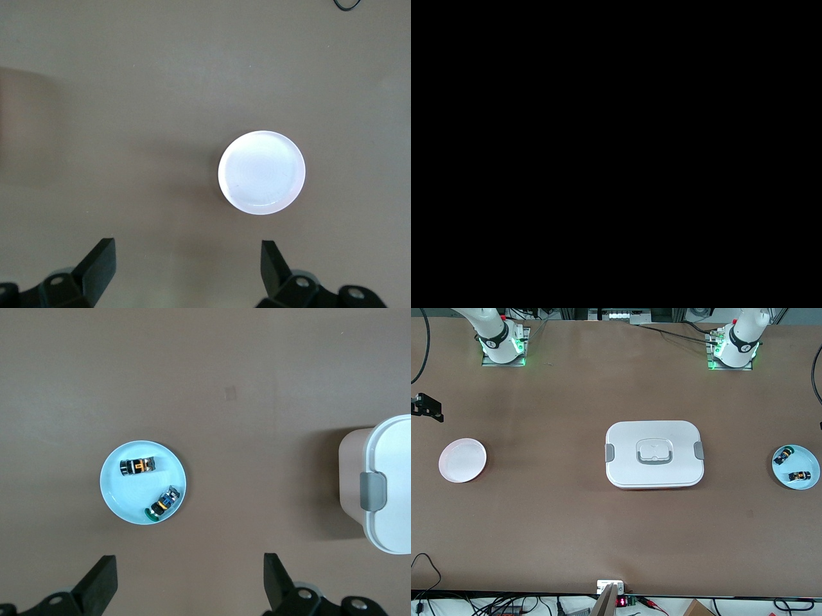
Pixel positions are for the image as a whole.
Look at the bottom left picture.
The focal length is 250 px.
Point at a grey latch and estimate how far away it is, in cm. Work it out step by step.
Location: (374, 491)
Opposite edges: (373, 472), (373, 511)
Size in pixels = 511 - 472 = 39 px
Actual size ≈ 6.6 cm
Distance from the camera = focal length · actual size / size in pixels = 250 · 6.6 / 39 = 42.3 cm
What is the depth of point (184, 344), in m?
0.520
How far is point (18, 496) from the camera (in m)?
0.557
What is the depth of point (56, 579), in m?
0.582
